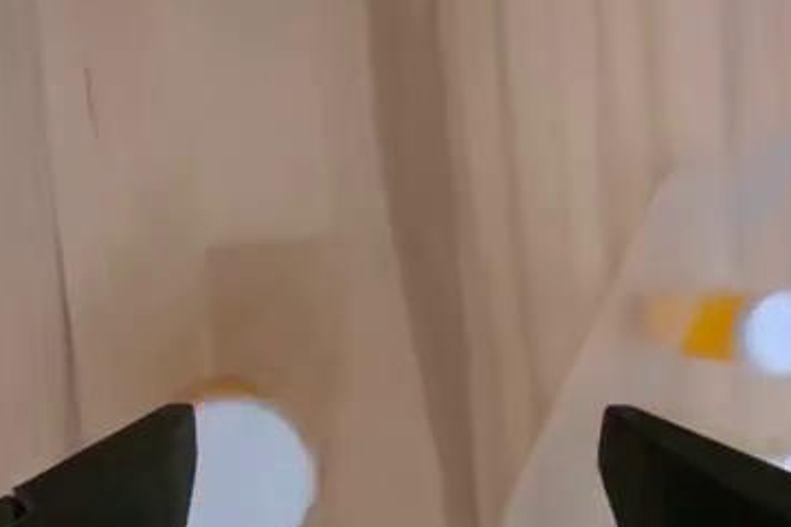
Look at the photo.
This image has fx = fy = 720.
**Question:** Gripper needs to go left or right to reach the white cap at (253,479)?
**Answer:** Left.

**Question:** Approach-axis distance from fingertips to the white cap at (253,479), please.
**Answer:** Approx. 0.063 m.

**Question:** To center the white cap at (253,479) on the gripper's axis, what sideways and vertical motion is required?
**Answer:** Left 0.034 m, then down 0.052 m.

